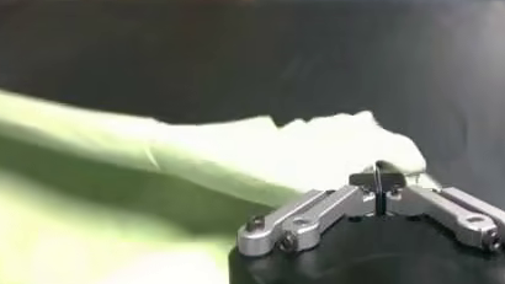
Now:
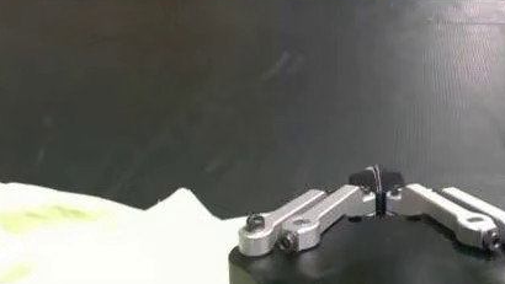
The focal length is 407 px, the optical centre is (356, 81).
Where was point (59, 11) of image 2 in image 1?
[112, 22]
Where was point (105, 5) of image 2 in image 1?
[149, 16]
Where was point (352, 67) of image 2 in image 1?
[353, 70]
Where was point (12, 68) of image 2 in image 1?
[84, 75]
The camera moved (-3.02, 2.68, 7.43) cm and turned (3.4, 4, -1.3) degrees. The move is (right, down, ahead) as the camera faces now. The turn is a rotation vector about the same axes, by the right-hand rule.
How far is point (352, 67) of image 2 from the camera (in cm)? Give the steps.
Same point in image 1: (353, 70)
Lens distortion: small
Corrected for the turn = (353, 70) rotated by (-3.4, -4, 1.3) degrees = (324, 94)
Parallax in x = 324 - 352 = -28 px
Pixels from centre = 324 - 356 = -32 px
Depth = (focal length * move right - pixels from centre * move ahead) / parallax = (407 * (-3.02) - (-32) * 7.43) / (-28) = (-1229.14 - (-237.76)) / (-28) = -991.38 / (-28) = 35.4 cm
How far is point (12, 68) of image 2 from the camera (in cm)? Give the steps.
Same point in image 1: (84, 75)
Lens distortion: small
Corrected for the turn = (84, 75) rotated by (-3.4, -4, 1.3) degrees = (41, 93)
Parallax in x = 41 - 12 = 29 px
Pixels from centre = 41 - 356 = -315 px
Depth = (focal length * move right - pixels from centre * move ahead) / parallax = (407 * (-3.02) - (-315) * 7.43) / 29 = (-1229.14 - (-2340.45)) / 29 = 1111.31 / 29 = 38.3 cm
